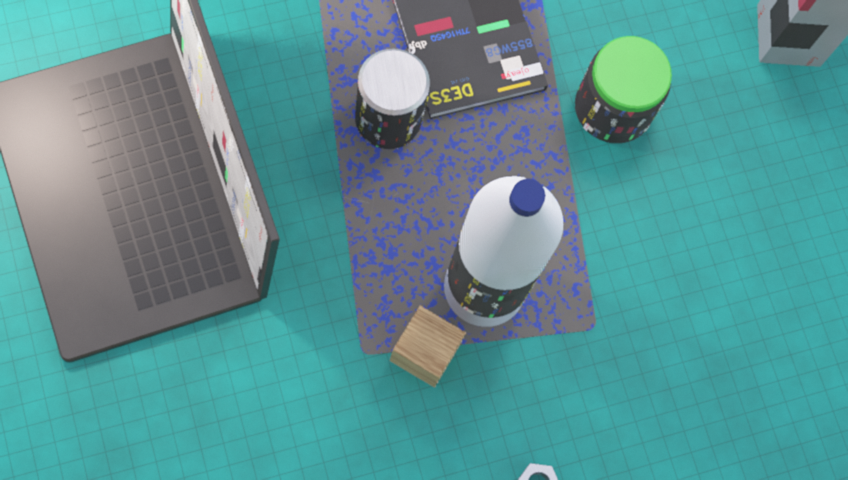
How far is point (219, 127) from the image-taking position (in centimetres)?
141.1

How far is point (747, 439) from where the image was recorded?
1498mm

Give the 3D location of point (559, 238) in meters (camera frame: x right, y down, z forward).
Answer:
(0.124, -0.001, 1.296)

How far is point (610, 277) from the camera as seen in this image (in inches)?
60.54

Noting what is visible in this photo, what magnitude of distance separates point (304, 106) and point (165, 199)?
0.610ft

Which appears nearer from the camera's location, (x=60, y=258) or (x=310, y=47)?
(x=60, y=258)

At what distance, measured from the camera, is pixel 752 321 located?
5.040 ft

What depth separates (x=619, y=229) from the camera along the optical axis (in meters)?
1.554

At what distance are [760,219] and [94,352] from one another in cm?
73.3

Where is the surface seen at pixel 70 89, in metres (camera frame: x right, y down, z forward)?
(-0.383, -0.163, 1.536)

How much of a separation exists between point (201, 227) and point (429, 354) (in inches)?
11.07

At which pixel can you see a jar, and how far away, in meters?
[623,89], 1.489 meters

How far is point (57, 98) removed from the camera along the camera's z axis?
1533 mm

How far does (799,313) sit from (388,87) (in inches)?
20.11

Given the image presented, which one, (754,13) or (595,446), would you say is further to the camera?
(754,13)

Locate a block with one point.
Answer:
[427,346]

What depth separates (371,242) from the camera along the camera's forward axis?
1.526 m

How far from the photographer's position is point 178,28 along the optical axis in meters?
1.491
